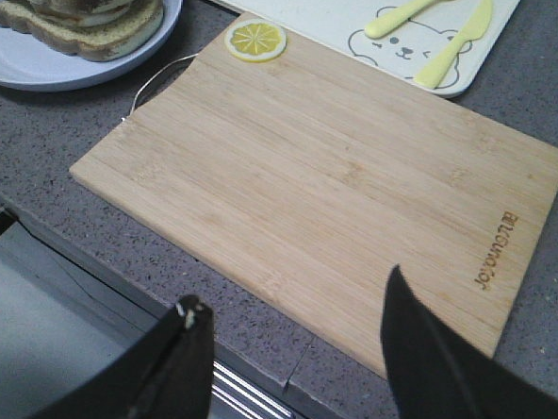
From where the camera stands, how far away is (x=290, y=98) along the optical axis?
409 millimetres

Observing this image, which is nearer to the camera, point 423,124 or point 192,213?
point 192,213

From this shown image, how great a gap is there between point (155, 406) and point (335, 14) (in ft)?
1.590

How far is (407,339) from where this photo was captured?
95 mm

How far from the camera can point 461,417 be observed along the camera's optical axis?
0.068 metres

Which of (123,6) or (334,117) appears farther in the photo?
(123,6)

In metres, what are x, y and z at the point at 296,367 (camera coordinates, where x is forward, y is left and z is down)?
(0.308, -0.012, 0.104)

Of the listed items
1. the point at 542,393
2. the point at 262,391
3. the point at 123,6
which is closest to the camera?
the point at 542,393

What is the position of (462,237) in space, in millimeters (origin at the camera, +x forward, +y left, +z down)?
(341, -135, 20)

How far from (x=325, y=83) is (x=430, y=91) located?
0.098m

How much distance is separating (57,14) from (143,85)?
101mm

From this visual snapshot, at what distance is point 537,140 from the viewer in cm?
38.9

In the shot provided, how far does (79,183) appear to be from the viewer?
37.5 cm

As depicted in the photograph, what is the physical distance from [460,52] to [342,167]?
0.657 feet

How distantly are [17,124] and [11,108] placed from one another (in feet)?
0.066

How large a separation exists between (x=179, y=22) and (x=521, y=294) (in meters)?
0.406

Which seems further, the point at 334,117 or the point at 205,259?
the point at 334,117

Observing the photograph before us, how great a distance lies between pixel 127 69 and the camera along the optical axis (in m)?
0.428

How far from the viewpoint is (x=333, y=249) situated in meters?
0.335

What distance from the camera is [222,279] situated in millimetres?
339

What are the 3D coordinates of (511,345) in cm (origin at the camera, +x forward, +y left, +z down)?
(31.7, -15.7, 9.2)

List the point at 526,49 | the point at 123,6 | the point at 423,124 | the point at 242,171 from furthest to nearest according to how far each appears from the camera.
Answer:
the point at 526,49
the point at 123,6
the point at 423,124
the point at 242,171

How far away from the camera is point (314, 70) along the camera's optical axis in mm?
428
